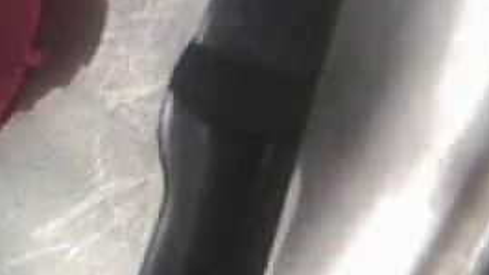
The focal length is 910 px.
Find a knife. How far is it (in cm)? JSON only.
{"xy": [244, 78], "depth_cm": 12.4}
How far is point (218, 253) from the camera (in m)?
0.121
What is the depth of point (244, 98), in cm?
12.3
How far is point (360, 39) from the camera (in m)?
0.146
